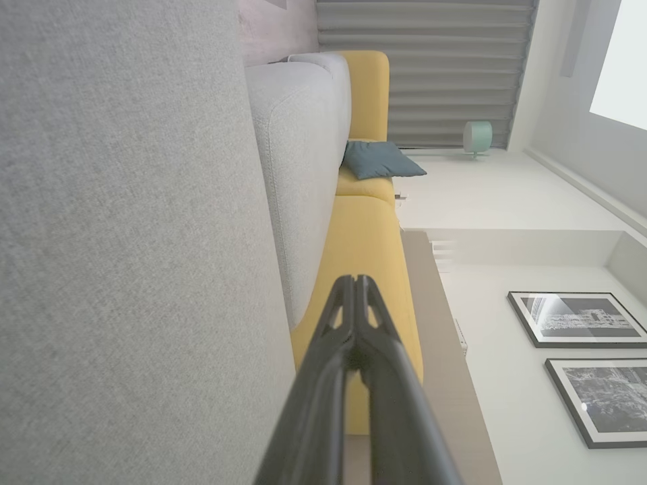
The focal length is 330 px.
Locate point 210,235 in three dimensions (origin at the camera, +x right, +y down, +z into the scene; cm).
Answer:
(-8.9, -0.5, 27.0)

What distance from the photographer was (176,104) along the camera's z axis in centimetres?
23.2

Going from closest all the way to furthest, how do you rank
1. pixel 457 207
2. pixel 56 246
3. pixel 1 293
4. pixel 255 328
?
pixel 1 293, pixel 56 246, pixel 255 328, pixel 457 207

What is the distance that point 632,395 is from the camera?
1.214 meters

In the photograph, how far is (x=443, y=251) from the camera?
2.119m

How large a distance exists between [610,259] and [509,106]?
216.1cm

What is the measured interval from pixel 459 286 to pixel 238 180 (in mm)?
1897

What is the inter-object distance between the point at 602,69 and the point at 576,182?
869mm

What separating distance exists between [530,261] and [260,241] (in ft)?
7.384

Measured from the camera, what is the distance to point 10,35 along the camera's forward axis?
0.126m

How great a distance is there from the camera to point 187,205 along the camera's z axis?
0.239m

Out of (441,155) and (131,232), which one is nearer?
(131,232)

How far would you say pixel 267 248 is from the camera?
0.433 m

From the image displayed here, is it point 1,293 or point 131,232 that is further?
point 131,232

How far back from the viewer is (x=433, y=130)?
11.937 ft

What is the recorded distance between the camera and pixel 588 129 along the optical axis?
2.629m

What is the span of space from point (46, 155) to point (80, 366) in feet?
0.309

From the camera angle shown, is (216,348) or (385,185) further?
(385,185)

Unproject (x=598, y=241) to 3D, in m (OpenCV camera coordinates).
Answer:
(1.803, -0.011, 1.971)

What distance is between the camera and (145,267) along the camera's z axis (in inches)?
7.74

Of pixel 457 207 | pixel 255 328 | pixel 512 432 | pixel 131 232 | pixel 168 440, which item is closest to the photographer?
pixel 131 232

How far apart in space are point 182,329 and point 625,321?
2.210m

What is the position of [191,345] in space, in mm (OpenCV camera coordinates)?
(-94, 74, 241)
